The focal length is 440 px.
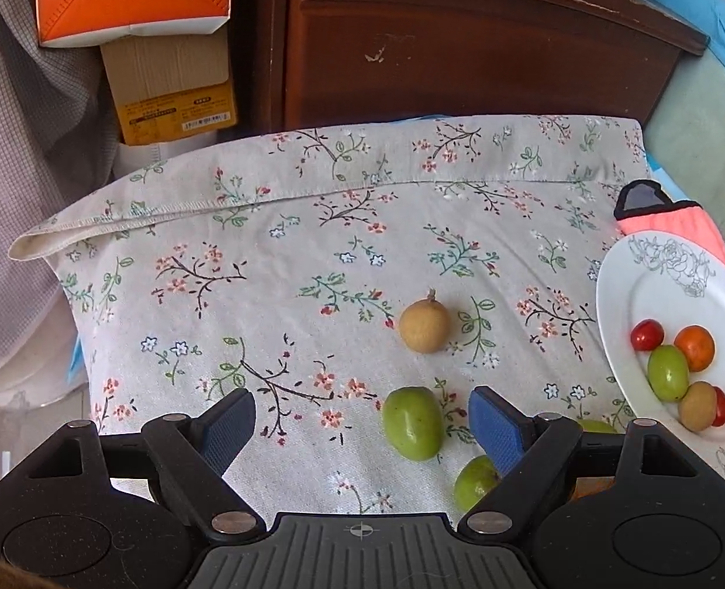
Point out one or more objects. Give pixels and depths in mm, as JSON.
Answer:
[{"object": "green fruit", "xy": [413, 423], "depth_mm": 181}]

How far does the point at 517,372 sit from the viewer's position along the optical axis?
228 mm

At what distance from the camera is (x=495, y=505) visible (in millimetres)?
66

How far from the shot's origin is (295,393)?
206 mm

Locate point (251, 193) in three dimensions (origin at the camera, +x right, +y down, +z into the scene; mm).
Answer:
(-74, -67, 279)

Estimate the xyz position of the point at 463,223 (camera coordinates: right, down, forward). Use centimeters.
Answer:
(7.0, -5.0, 29.6)

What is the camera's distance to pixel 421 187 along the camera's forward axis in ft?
1.036

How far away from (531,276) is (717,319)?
0.175 metres

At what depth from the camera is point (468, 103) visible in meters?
0.339

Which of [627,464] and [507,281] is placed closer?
[627,464]

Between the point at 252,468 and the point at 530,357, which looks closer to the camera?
the point at 252,468

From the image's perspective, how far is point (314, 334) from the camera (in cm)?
22.7

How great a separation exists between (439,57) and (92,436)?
0.324m

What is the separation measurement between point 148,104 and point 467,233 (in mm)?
337

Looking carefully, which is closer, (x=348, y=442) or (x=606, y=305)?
(x=348, y=442)

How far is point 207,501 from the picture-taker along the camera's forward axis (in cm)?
6.5

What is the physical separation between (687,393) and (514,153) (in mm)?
232

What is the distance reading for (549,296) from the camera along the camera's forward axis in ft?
0.857
